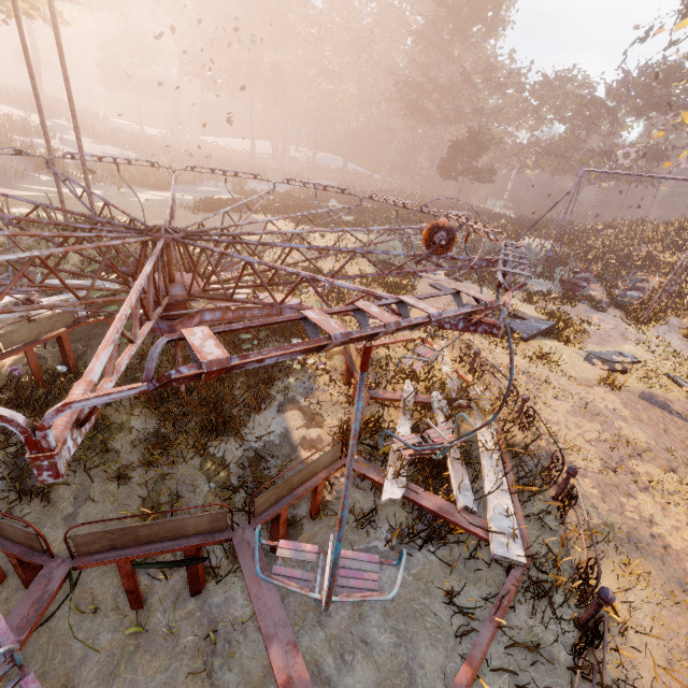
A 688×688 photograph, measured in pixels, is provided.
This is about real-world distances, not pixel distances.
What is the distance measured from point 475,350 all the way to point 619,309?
14628 millimetres

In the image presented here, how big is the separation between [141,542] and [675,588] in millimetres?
7030

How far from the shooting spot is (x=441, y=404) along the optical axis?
6.70 metres

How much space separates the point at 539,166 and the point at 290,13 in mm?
42782

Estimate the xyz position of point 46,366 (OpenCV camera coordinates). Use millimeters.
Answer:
(-7203, 534, 8336)

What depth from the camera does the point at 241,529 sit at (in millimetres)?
4090

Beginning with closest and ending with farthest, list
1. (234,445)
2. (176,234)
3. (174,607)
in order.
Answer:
(174,607) < (176,234) < (234,445)

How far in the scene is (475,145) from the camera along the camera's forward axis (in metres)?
38.4

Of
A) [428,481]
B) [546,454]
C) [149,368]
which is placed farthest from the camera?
[546,454]

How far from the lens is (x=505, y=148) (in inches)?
2143

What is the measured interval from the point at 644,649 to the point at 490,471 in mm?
2456

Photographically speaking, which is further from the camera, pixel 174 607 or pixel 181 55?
pixel 181 55

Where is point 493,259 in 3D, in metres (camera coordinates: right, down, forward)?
(2.01, -1.13, 4.61)

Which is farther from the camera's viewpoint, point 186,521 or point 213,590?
point 213,590

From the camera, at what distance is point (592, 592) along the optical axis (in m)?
4.19

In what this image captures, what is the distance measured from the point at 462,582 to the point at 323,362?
16.9 feet

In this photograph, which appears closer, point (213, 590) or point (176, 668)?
point (176, 668)

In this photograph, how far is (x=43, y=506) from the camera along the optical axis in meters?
5.08

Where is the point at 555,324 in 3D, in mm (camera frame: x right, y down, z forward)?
(7992, -752, 13016)

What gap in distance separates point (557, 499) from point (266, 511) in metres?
4.91

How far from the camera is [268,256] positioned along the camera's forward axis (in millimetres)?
16312

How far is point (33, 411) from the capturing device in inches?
250

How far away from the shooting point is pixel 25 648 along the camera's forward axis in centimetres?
386
